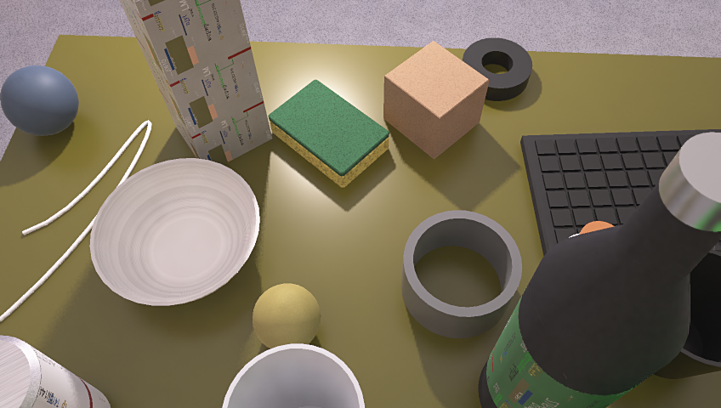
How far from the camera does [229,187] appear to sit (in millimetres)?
529

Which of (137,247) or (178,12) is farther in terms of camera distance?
(137,247)

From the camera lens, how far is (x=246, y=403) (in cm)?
38.5

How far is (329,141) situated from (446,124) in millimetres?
108

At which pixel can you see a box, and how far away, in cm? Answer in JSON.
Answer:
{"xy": [434, 99], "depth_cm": 53.1}

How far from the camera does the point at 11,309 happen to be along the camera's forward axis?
49.8cm

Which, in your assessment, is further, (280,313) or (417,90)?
(417,90)

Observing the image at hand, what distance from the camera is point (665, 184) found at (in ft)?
0.69

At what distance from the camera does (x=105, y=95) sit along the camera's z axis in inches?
24.54

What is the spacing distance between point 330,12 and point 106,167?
52.95 inches

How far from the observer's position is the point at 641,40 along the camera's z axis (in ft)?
5.61

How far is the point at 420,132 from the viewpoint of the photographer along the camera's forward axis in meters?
0.56

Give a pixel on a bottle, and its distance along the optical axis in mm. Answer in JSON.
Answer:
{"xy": [611, 297], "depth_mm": 259}

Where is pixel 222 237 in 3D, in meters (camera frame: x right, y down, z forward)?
(-0.122, 0.030, 0.529)

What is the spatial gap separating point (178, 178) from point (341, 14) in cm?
137.0

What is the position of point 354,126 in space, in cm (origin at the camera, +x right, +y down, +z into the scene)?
(-0.5, -7.3, 56.3)

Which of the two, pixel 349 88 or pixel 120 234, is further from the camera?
pixel 349 88

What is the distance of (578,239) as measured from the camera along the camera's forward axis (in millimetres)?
294

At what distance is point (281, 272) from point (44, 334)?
0.646 feet

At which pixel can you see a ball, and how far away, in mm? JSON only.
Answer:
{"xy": [286, 316], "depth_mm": 440}
